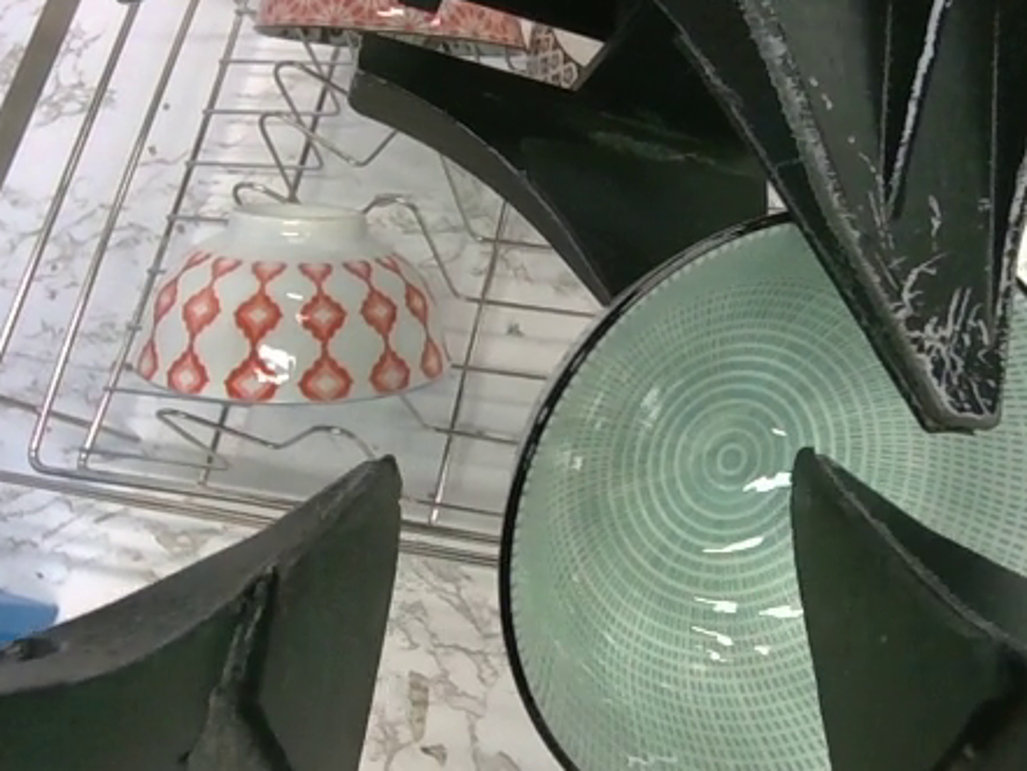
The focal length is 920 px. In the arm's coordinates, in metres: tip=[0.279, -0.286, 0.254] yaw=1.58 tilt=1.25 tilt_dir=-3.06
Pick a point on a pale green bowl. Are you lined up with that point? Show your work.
Pale green bowl: at (650, 588)
Where the gripper would land, going straight down: (596, 479)
Error right in the picture ≈ 0.006 m
Error up in the picture ≈ -0.015 m
Picture right, in the arm's axes = (cos(yaw), sin(yaw)) = (cos(1.58), sin(1.58)) = (-0.009, 1.000)
Picture up, in the arm's axes = (-sin(yaw), cos(yaw)) = (-1.000, -0.009)
Move = error right × picture right + error up × picture up = 0.006 × (-0.009, 1.000) + (-0.015) × (-1.000, -0.009) = (0.015, 0.006) m
Target = tip + move = (0.279, -0.286) + (0.015, 0.006) = (0.294, -0.280) m
Distance to move = √(0.015² + 0.006²) = 0.016 m
Lined up (within 0.02 m)? 0.016 < 0.02, so yes
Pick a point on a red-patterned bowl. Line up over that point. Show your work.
Red-patterned bowl: at (289, 308)
Where the gripper would land, going straight down: (596, 479)
Error right in the picture ≈ -0.128 m
Error up in the picture ≈ 0.090 m
Picture right, in the arm's axes = (cos(yaw), sin(yaw)) = (cos(1.58), sin(1.58)) = (-0.009, 1.000)
Picture up, in the arm's axes = (-sin(yaw), cos(yaw)) = (-1.000, -0.009)
Move = error right × picture right + error up × picture up = -0.128 × (-0.009, 1.000) + 0.090 × (-1.000, -0.009) = (-0.089, -0.129) m
Target = tip + move = (0.279, -0.286) + (-0.089, -0.129) = (0.190, -0.415) m
Distance to move = √((-0.089)² + (-0.129)²) = 0.157 m
Lined up already (within 0.02 m)? 0.157 ≥ 0.02, so no
